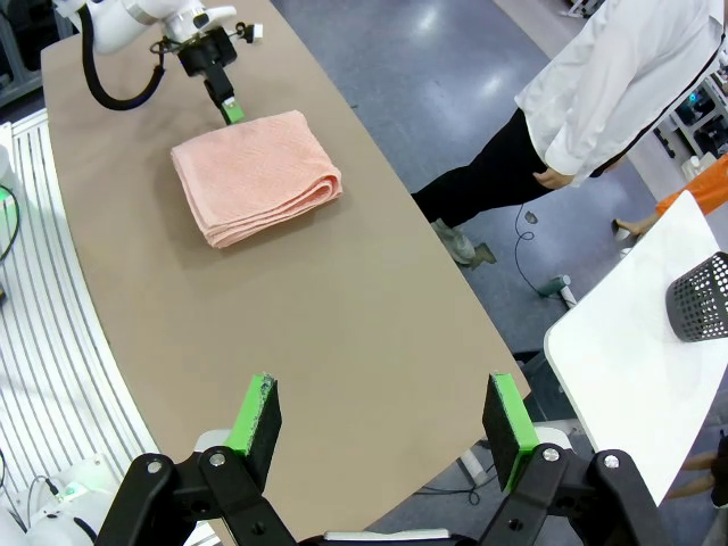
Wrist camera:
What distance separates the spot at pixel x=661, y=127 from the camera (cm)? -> 326.4 cm
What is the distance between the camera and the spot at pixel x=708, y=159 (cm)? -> 306.6 cm
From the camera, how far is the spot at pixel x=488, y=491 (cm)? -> 153.9 cm
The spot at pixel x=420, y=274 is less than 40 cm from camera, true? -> No
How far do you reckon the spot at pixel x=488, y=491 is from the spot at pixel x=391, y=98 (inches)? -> 78.0 in
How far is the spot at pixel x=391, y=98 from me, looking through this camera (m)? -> 2.069 m
